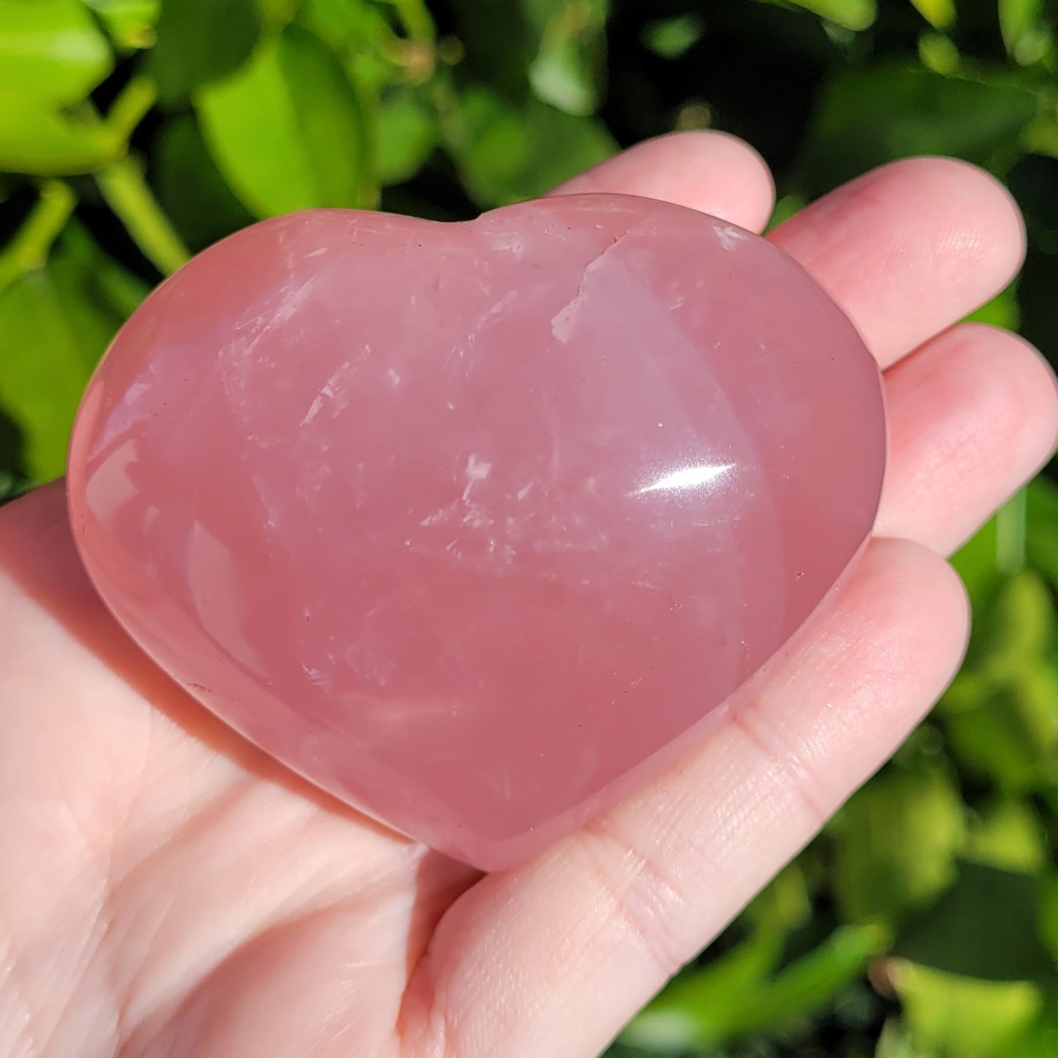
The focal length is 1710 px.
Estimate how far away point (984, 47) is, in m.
0.221
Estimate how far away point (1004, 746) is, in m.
0.226
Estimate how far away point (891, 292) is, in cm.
20.8
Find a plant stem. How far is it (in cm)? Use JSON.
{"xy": [142, 214], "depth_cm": 20.5}
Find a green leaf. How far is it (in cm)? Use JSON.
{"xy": [751, 999], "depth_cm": 22.8}
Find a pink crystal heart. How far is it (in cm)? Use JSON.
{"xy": [475, 499], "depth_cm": 16.6}
